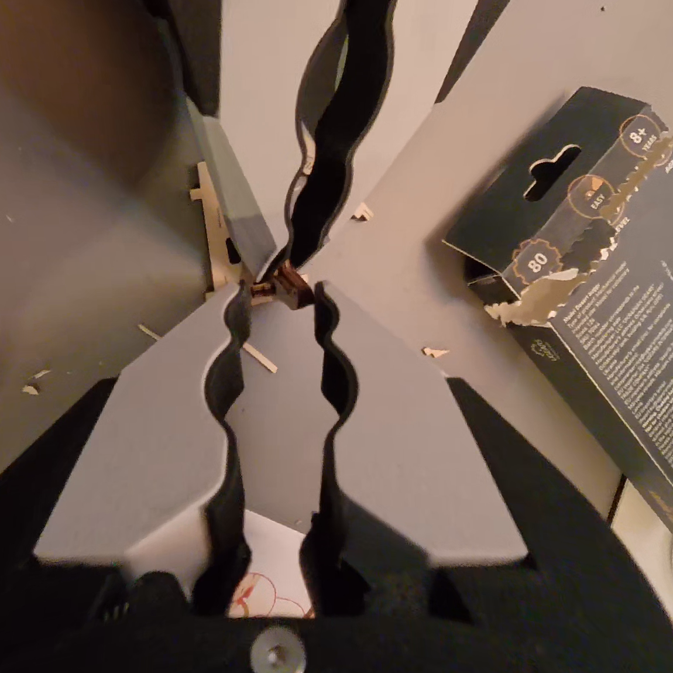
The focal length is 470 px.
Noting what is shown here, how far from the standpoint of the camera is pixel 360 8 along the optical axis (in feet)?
0.350

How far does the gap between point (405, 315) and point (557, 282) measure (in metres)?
0.056

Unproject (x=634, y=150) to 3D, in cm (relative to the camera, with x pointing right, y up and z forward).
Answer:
(11.0, 7.0, 19.2)

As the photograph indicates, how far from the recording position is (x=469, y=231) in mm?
184

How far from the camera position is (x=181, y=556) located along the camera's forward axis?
67mm

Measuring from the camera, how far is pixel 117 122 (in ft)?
0.449

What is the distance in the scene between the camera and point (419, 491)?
7.4cm

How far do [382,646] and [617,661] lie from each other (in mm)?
27

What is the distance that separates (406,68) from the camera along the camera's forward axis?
113 mm

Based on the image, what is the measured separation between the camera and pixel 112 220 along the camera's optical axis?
0.458 feet

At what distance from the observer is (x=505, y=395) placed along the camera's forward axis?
21.7 centimetres

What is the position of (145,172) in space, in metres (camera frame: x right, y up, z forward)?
(-0.062, 0.052, 0.142)

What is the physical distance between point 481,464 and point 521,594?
0.021m

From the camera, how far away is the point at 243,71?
91 mm

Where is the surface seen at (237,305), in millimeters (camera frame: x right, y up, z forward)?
(-26, 8, 117)
